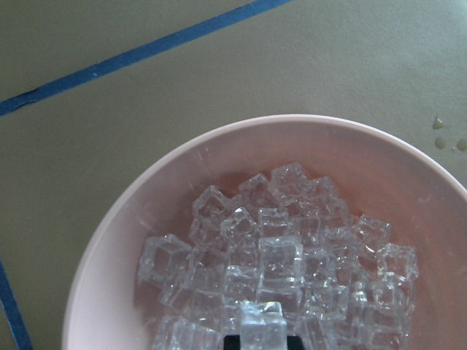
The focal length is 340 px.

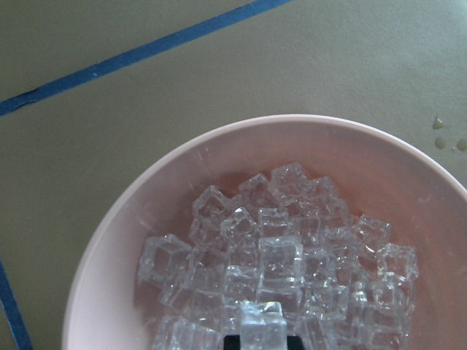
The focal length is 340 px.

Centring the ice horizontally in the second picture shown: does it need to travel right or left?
Right.

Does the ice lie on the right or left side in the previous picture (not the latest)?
Left.

